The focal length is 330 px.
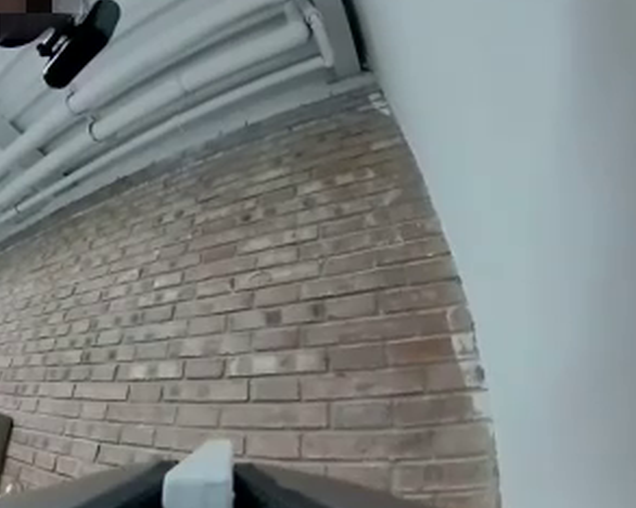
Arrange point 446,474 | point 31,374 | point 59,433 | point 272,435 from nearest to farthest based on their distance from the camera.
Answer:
1. point 446,474
2. point 272,435
3. point 59,433
4. point 31,374

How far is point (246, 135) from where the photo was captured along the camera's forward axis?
131.6 cm

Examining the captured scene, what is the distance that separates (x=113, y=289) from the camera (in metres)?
0.984

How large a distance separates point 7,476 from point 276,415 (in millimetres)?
989

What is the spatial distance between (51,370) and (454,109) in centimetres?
134.4

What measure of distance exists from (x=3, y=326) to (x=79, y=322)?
64.3 centimetres

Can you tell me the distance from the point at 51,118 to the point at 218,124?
767 millimetres

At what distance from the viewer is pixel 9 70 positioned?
3.831 feet

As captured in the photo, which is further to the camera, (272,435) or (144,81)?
(144,81)

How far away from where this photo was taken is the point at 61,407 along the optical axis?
731 millimetres

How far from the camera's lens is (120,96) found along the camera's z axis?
127.9 cm

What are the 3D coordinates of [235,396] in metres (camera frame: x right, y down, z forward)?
(-0.173, 0.319, 0.674)

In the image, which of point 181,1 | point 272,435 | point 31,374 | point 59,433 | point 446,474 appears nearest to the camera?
point 446,474

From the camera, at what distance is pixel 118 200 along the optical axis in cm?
133.9

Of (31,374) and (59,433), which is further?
(31,374)

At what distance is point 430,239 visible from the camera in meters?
0.816

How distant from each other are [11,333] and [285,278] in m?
1.293

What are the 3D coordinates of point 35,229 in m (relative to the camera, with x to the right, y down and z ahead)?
(-1.670, -0.217, 1.507)

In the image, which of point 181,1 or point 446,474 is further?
point 181,1

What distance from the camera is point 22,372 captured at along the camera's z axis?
849 millimetres

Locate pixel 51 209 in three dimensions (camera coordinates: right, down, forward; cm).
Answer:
(-158.5, -33.7, 156.4)

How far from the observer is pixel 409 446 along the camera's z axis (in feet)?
1.831

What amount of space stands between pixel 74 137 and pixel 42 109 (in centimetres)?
55.4
